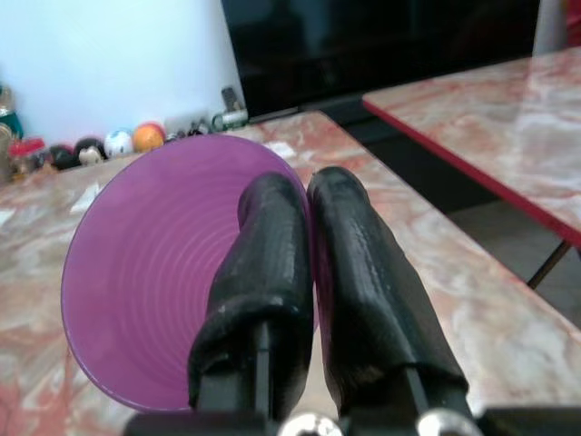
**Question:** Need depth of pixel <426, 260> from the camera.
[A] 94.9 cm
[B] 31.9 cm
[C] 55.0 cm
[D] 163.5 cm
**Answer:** B

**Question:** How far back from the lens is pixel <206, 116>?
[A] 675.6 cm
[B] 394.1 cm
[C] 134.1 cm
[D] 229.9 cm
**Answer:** C

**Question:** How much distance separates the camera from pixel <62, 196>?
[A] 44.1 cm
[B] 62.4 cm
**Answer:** B

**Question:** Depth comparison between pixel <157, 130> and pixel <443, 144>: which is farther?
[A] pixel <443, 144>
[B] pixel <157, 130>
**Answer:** B

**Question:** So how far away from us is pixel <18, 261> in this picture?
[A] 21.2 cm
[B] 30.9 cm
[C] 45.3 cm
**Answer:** C

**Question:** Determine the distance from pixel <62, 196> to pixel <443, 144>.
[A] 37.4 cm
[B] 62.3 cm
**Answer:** B

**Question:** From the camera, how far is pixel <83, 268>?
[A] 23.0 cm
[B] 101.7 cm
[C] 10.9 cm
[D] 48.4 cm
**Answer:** C

